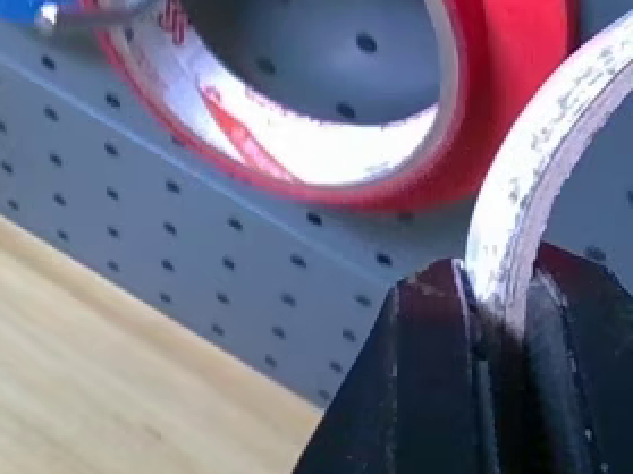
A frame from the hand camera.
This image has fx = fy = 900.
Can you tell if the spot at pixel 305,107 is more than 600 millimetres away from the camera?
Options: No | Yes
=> No
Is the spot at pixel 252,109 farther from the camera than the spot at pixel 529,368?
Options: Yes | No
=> Yes
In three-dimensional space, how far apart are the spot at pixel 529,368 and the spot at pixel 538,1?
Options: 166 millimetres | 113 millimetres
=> 113 millimetres
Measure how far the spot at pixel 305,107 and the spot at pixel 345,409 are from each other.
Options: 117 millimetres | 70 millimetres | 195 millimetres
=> 195 millimetres
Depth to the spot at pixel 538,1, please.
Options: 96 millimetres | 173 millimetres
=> 173 millimetres
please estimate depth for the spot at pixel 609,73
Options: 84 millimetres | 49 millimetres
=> 84 millimetres
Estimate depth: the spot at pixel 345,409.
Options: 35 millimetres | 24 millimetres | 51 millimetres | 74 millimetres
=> 74 millimetres
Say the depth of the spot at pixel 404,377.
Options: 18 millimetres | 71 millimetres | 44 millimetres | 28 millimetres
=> 71 millimetres
